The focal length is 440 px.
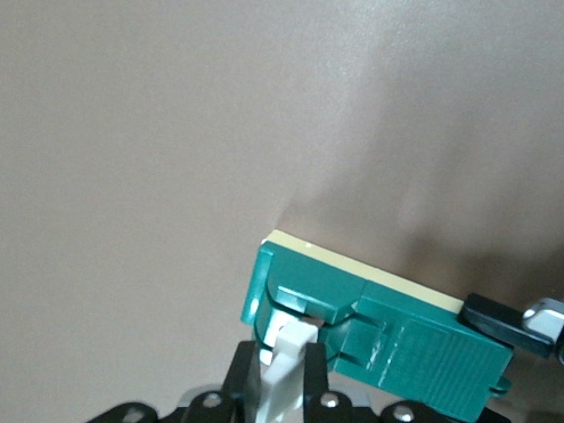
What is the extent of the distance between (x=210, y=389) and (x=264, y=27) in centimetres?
15.2

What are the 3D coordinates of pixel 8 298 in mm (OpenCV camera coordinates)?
(-179, 57, 298)

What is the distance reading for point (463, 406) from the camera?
186 mm

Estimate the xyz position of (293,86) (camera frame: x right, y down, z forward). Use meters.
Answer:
(0.005, -0.057, 0.201)

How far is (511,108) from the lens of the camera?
17.5 cm

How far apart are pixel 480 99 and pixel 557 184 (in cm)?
4.8

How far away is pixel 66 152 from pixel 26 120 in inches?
1.18

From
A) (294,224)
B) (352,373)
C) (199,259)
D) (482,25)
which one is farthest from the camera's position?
(199,259)

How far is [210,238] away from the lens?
0.236 meters

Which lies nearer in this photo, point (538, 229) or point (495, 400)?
point (538, 229)

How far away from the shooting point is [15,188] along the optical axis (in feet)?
0.888

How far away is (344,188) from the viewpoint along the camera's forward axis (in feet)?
0.676

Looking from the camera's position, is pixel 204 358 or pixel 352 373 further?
pixel 204 358

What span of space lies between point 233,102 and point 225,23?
35mm

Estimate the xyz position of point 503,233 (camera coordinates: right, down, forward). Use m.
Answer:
(0.098, 0.010, 0.188)

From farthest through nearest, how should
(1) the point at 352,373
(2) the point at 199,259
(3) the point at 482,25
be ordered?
(2) the point at 199,259
(1) the point at 352,373
(3) the point at 482,25

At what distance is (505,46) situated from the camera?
0.170m

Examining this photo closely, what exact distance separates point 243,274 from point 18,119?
155 millimetres

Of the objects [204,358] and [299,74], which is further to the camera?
[204,358]

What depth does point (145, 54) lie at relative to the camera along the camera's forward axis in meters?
0.221

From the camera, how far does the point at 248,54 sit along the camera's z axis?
20.4cm

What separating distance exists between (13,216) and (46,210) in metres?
0.026

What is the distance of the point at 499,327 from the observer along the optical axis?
17.7cm
